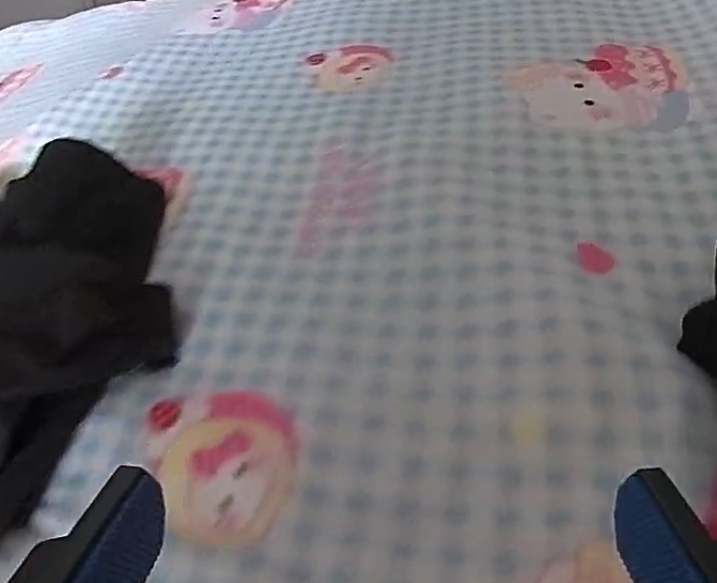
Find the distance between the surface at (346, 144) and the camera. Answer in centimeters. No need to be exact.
70 cm
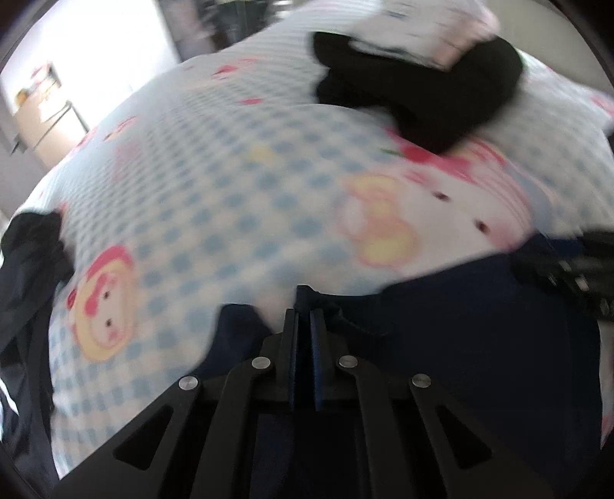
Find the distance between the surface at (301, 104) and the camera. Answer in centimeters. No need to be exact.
24 cm
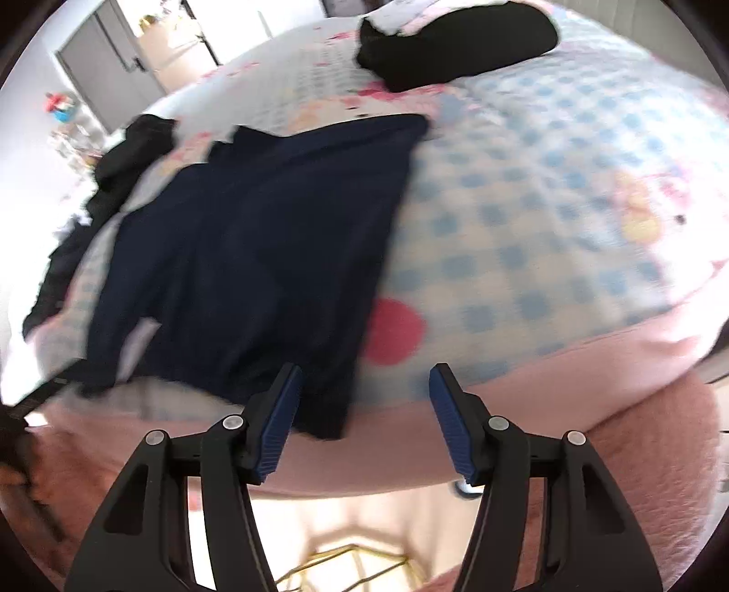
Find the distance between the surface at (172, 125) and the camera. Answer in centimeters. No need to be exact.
49 cm
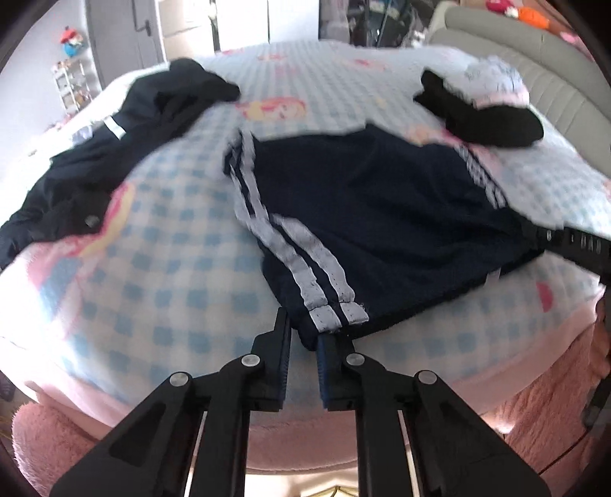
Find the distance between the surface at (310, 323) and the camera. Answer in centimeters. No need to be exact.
11 cm
